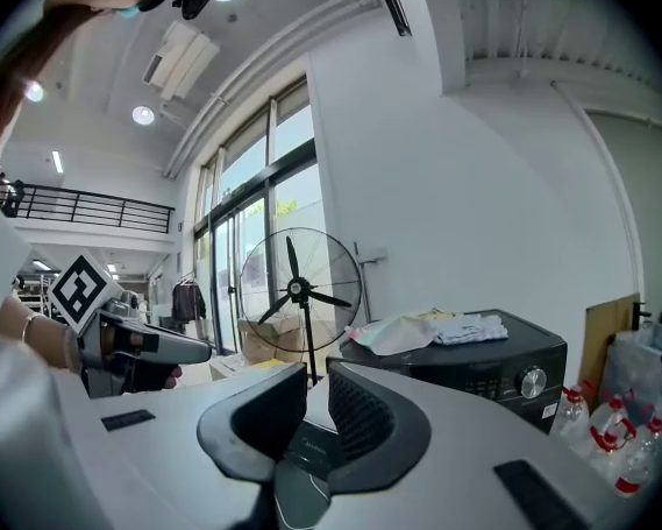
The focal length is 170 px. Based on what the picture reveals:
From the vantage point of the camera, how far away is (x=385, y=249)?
3.624ft

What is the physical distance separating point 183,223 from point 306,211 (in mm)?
3196

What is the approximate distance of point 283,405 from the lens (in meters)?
0.073

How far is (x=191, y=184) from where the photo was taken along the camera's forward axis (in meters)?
3.257

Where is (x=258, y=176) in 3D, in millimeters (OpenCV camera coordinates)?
(-970, -1220, 2179)

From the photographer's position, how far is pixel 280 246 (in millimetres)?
1859

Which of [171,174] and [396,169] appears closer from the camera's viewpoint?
[396,169]

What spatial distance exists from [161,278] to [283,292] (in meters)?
3.961

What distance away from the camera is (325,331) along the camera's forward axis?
1.030m

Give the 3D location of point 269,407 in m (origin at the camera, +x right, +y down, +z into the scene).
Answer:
(-0.028, 0.066, 0.065)

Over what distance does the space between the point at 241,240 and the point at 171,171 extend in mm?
3634

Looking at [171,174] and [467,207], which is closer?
[467,207]

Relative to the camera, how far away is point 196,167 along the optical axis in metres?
3.362

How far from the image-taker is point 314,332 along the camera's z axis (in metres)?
1.064

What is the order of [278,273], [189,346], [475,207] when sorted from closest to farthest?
1. [189,346]
2. [475,207]
3. [278,273]

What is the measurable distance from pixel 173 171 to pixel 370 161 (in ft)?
16.891

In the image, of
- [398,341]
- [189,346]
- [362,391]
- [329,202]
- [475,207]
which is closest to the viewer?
[362,391]

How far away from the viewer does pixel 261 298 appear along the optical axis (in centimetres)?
207.7

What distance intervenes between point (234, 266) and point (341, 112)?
232.7 cm

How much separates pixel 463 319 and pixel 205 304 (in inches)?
141.07

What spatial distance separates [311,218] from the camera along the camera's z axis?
71.22 inches

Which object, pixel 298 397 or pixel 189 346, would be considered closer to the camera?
pixel 298 397

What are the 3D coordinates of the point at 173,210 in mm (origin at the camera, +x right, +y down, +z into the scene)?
(-4062, -1498, 3569)
